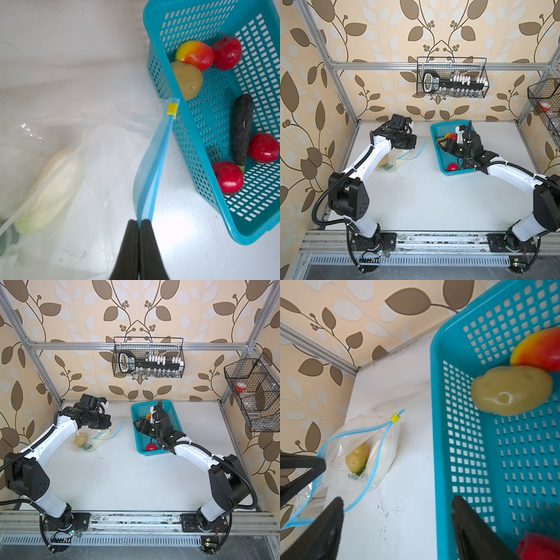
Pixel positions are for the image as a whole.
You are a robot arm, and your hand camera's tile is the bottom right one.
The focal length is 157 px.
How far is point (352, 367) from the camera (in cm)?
74.9
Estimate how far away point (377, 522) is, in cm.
37.4
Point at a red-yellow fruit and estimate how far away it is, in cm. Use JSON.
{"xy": [555, 349], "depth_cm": 18.6}
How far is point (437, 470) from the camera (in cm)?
18.5
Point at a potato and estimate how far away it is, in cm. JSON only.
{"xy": [512, 393], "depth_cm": 20.1}
